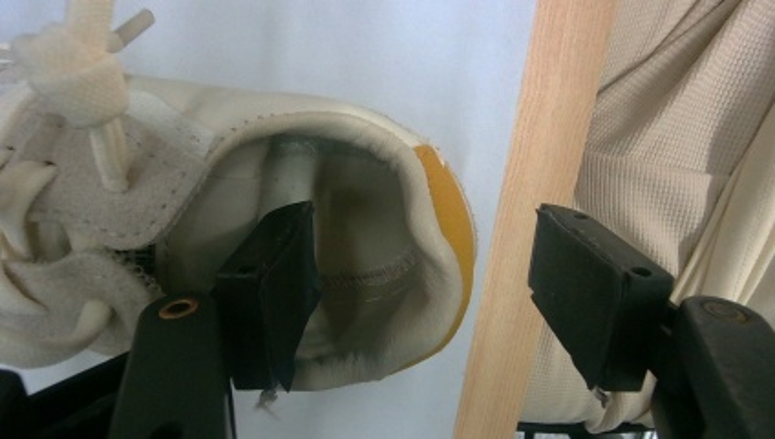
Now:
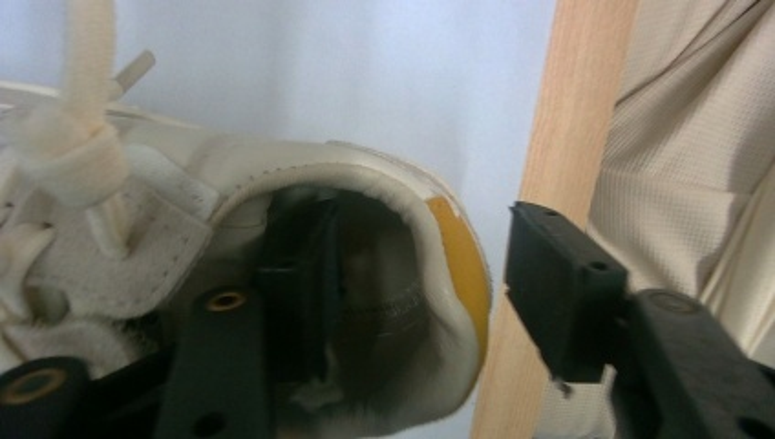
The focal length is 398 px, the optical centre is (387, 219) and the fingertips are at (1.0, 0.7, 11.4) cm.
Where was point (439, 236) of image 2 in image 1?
[425, 179]
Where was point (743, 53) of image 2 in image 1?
[721, 38]
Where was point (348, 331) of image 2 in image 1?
[340, 295]
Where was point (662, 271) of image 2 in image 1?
[646, 252]
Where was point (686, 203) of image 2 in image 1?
[668, 185]
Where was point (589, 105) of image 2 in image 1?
[575, 83]
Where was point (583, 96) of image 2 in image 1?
[569, 74]
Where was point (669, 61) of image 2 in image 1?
[654, 46]
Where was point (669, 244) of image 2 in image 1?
[653, 225]
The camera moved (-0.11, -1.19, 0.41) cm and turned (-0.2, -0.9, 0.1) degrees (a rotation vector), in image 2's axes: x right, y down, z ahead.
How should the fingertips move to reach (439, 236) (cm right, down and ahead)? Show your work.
Same point in image 1: (425, 179)
Lens distortion: small
Without the rotation = (425, 179) rotated by (0.2, 0.9, -0.1) degrees = (431, 177)
Parallax in y = 177 − 236 = -59 px
Pixels from centre = 177 − 219 = -42 px
Depth = (focal length × move down − pixels from centre × move ahead) / parallax = (398 × (-1.19) − (-42) × 0.41) / (-59) = (-473.62 − (-17.22)) / (-59) = -456.4 / (-59) = 7.7 cm
Right of the camera = (x − centre x) × depth / focal length = (439 − 387) × 7.7 / 398 = 1.0 cm
Down from the camera = (y − centre y) × depth / focal length = (236 − 219) × 7.7 / 398 = 0.3 cm
Offset = (right, down, depth) − fingertips = (1.0, 0.3, 7.7) − (1.0, 0.7, 11.4) = (0.0, -0.4, -3.7) cm
Is that point where the fingertips would close? maybe
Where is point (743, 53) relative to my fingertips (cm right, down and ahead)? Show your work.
Same point in image 1: (721, 38)
Lens distortion: small
Without the rotation = (721, 38) rotated by (0.2, 0.9, -0.1) degrees = (732, 33)
Parallax in y = 33 − 53 = -20 px
Pixels from centre = 33 − 219 = -186 px
Depth = (focal length × move down − pixels from centre × move ahead) / parallax = (398 × (-1.19) − (-186) × 0.41) / (-20) = (-473.62 − (-76.26)) / (-20) = -397.36 / (-20) = 19.9 cm
Right of the camera = (x − centre x) × depth / focal length = (743 − 387) × 19.9 / 398 = 17.8 cm
Down from the camera = (y − centre y) × depth / focal length = (53 − 219) × 19.9 / 398 = -8.3 cm
Offset = (right, down, depth) − fingertips = (17.8, -8.3, 19.9) − (1.0, 0.7, 11.4) = (16.8, -9.0, 8.5) cm
Is that point where the fingertips would close? no
